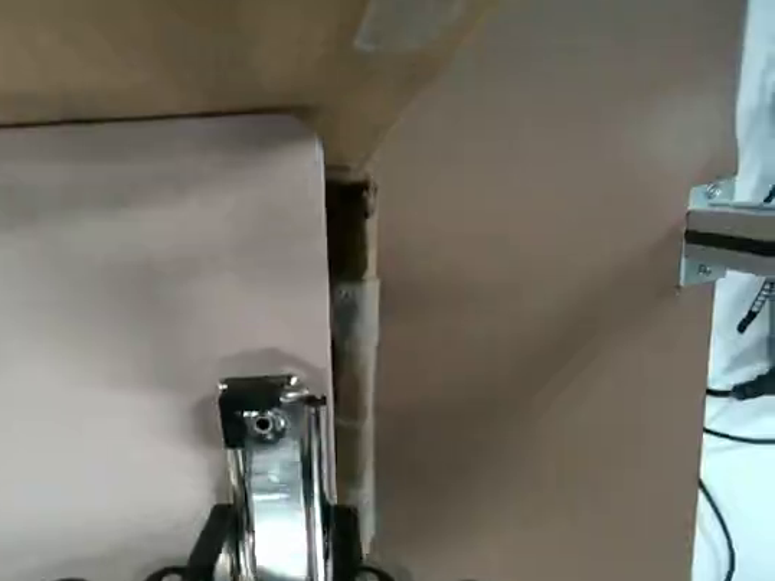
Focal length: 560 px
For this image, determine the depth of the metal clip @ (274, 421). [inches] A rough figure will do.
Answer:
approx. 6 in
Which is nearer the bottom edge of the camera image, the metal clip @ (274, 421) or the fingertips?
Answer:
the fingertips
